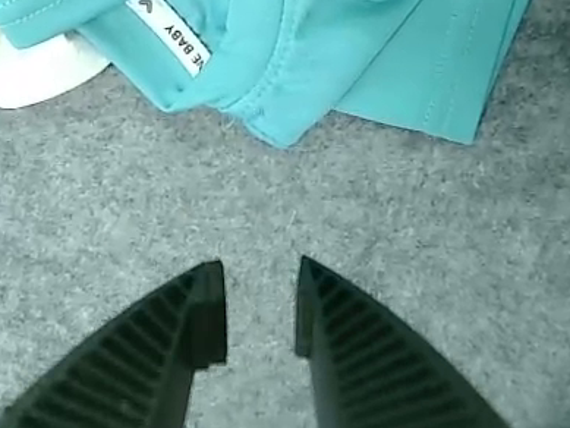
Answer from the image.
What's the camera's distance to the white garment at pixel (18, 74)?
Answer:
22.6 cm.
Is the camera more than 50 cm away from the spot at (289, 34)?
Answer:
no
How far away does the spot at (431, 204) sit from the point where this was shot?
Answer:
23.7 cm or so.
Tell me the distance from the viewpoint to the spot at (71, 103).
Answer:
About 24.5 cm from the camera.
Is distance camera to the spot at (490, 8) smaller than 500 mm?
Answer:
yes
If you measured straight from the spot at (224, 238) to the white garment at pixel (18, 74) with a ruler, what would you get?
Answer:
I get 9.4 cm.
